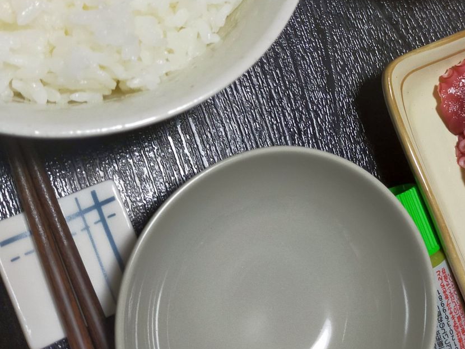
The small gray bowl @ <274, 322> lies at a distance from the green tube cap @ <418, 215> of about 5.9 centimeters.
From the look of it, the small gray bowl @ <274, 322> is 25.3 centimeters from the camera.
